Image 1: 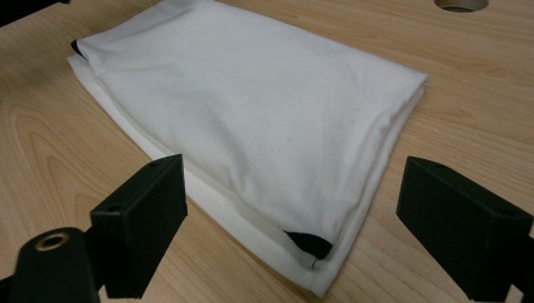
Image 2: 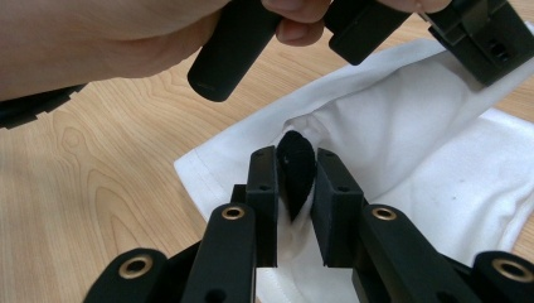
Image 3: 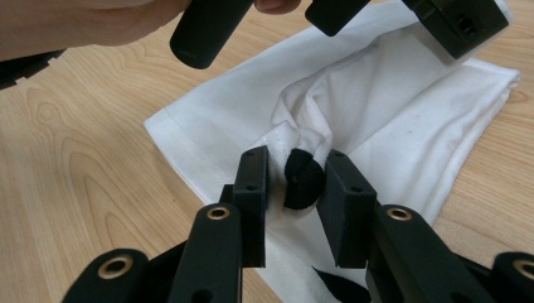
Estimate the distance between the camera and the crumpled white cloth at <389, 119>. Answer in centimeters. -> 16.4
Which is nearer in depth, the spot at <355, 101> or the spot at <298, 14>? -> spot at <355, 101>
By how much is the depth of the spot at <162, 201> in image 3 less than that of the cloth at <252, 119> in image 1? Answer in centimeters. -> 3.9
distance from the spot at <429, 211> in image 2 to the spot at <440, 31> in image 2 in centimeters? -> 9.9
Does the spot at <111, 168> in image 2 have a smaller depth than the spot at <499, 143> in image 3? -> nope
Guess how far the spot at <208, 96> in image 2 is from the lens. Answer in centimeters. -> 13.7
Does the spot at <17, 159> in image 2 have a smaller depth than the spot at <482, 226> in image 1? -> nope
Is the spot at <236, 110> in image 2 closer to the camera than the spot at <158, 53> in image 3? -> yep
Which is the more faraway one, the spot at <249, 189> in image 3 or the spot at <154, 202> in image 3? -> spot at <154, 202> in image 3
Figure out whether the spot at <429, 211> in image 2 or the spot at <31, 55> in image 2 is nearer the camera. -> spot at <31, 55> in image 2
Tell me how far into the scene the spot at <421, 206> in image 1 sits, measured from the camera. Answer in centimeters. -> 8.7
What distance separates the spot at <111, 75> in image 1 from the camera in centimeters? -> 25.8
